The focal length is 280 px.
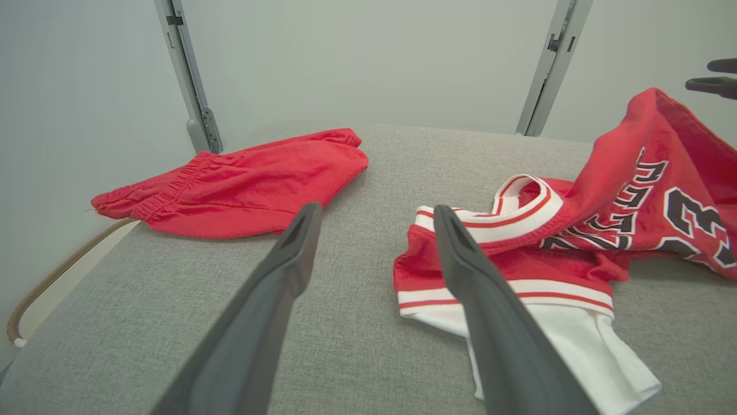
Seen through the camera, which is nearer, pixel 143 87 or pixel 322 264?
pixel 322 264

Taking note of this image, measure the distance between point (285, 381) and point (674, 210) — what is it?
317 mm

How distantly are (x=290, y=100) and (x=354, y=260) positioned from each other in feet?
2.440

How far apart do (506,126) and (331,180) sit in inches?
28.70

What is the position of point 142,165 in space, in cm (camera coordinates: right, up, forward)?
(-51.7, 8.0, 63.2)

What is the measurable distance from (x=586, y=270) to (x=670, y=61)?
33.37 inches

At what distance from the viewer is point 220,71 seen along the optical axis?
0.824 meters

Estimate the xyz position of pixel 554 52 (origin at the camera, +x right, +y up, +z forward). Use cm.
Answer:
(47.9, 37.8, 70.0)

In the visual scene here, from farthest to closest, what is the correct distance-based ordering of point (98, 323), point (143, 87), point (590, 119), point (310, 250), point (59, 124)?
point (590, 119)
point (143, 87)
point (59, 124)
point (98, 323)
point (310, 250)

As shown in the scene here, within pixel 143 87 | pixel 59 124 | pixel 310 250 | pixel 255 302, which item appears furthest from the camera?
pixel 143 87

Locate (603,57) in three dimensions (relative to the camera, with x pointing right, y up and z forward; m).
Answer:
(0.600, 0.361, 0.685)

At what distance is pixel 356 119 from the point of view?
865 millimetres

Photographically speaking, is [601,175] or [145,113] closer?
[601,175]

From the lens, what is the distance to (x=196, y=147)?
810 millimetres

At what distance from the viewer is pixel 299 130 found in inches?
18.46

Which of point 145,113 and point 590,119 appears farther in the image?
point 590,119

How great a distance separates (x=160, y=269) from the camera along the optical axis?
0.231 m

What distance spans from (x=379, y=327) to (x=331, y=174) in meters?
0.149

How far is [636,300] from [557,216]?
97mm

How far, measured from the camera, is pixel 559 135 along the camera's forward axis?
812 millimetres

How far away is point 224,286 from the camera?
21.8 cm

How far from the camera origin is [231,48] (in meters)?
0.784

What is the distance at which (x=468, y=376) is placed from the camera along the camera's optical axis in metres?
0.176
